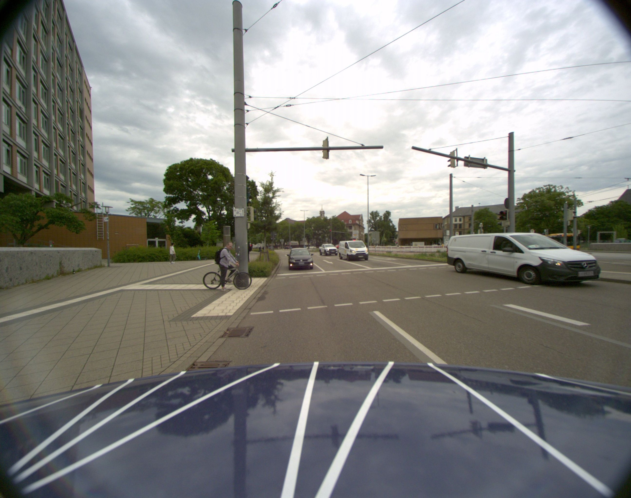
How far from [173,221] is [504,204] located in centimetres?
2837

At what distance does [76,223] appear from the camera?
19.6 meters

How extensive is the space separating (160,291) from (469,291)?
1087cm

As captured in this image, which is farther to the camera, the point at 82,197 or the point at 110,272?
the point at 82,197

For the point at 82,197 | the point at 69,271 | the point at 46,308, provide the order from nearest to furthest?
the point at 46,308 < the point at 69,271 < the point at 82,197

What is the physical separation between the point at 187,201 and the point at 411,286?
56.4 metres

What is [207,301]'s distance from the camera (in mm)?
6913

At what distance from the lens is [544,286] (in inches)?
309

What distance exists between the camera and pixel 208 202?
40883 mm

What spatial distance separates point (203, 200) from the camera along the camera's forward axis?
136ft

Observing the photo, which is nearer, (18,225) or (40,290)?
(40,290)

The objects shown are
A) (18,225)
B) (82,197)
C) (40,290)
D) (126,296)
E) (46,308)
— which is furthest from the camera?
(82,197)

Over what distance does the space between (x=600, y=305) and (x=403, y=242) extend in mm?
51976

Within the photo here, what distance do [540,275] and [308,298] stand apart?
7.85 m

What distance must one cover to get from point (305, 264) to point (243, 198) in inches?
257

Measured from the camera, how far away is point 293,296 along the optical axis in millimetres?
7620

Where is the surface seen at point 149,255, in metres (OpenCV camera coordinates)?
(-16.05, 0.43, 21.23)

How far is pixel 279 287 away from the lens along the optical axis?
942cm

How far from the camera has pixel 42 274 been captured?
9356 mm

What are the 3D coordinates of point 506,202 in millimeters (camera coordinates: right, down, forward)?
(10211, -2643, 11899)

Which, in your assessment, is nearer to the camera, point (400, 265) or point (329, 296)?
point (329, 296)

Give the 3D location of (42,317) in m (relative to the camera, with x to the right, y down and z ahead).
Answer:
(-6.26, 1.52, 5.07)

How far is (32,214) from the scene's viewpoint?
18.4m
